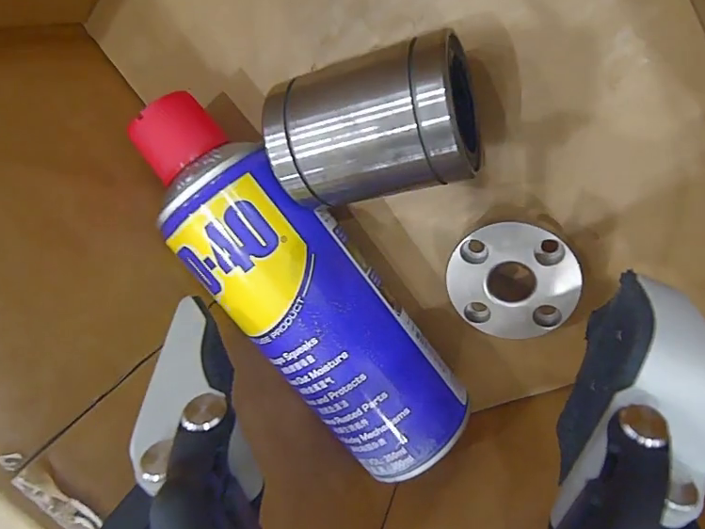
(1) Along its longest axis, how long is the can at pixel column 287, row 274, in inches?
Solution: approximately 7.5 in
(2) Could you tell me whether the small round steel flange at pixel column 513, row 277 would fit into a gap 4.5 in wide?
Solution: yes
(3) How much is the width of the can at pixel column 287, row 274, in inches?
Solution: approximately 2.3 in
(4) Give the depth of the small round steel flange at pixel column 513, row 277 relative to the camera. I need it in inches.
Solution: approximately 7.7 in
